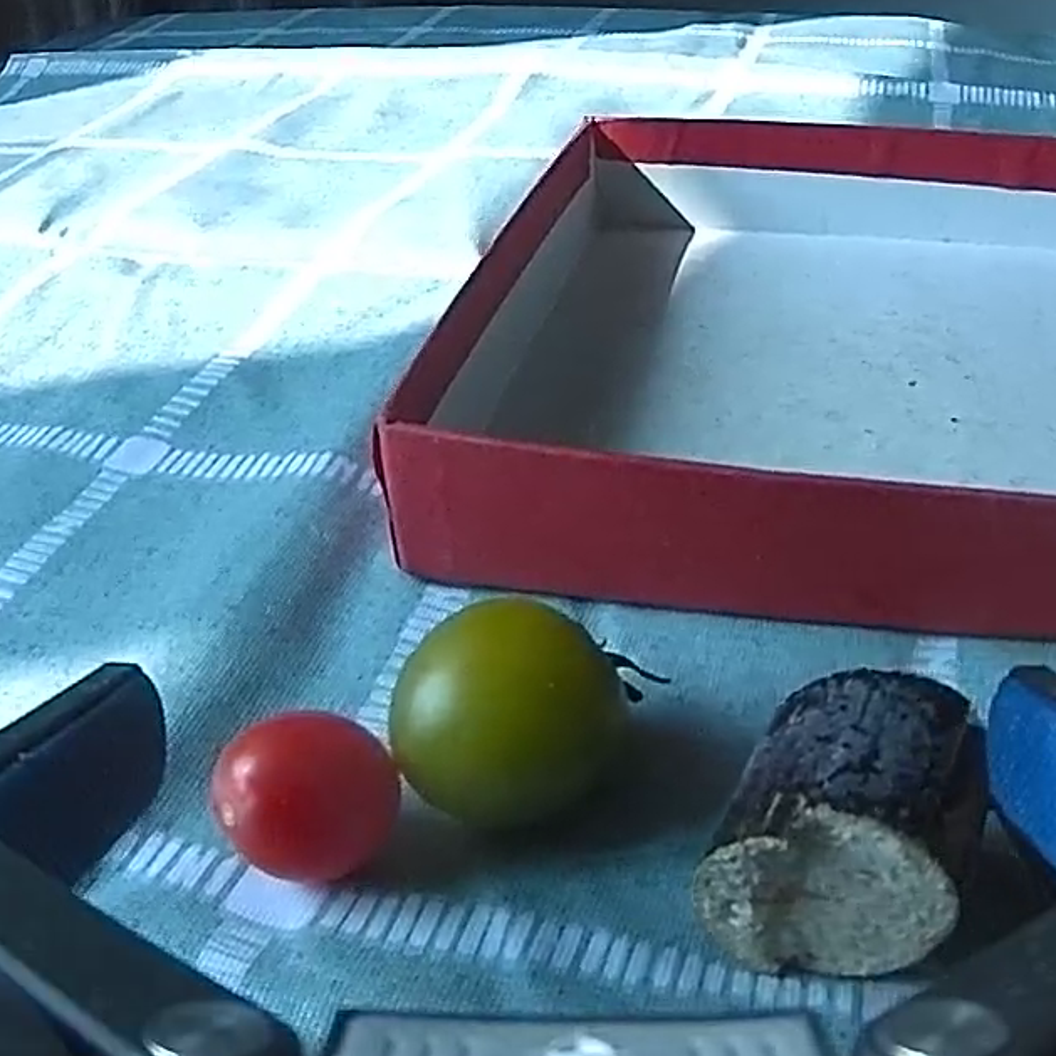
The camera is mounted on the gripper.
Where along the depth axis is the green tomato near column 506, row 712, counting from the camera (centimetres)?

17.3 cm

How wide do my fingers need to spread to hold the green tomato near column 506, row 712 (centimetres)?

3.3 cm

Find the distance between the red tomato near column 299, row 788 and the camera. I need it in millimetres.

164 mm

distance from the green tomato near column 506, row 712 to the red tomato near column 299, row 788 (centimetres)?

3.1 cm

